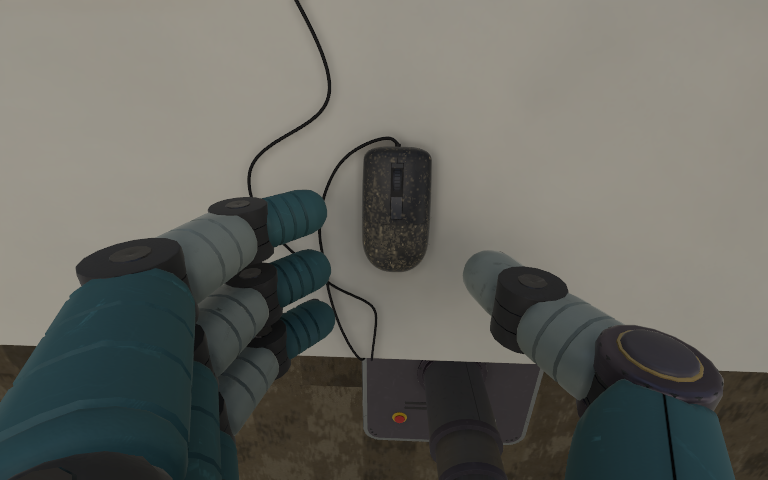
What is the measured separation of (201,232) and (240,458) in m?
1.988

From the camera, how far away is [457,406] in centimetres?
80.5

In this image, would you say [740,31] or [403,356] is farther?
[403,356]

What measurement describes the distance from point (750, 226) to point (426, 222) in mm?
286

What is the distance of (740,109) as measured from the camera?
0.256 meters

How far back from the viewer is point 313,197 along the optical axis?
0.178 metres

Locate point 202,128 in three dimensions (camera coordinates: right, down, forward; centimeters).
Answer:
(-14.9, -9.1, 27.6)

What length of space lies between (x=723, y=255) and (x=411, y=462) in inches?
67.20

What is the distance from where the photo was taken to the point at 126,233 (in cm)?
32.0

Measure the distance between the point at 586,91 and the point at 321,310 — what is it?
0.251m

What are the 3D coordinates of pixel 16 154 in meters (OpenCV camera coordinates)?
(-0.317, -0.074, 0.291)

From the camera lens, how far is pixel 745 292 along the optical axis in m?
0.323

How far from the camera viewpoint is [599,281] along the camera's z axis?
0.324m

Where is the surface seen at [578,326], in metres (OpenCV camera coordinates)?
(0.076, 0.034, 0.131)

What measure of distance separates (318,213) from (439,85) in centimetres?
15.1

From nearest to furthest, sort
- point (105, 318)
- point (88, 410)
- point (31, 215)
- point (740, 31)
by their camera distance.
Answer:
1. point (88, 410)
2. point (105, 318)
3. point (740, 31)
4. point (31, 215)

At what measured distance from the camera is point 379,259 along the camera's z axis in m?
0.288

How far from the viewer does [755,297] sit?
32.5 centimetres

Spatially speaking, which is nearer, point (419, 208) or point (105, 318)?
point (105, 318)

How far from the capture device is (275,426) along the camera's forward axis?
155.6cm

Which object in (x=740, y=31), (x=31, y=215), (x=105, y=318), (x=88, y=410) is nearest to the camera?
(x=88, y=410)

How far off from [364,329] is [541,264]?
0.188m

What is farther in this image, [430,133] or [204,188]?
[204,188]
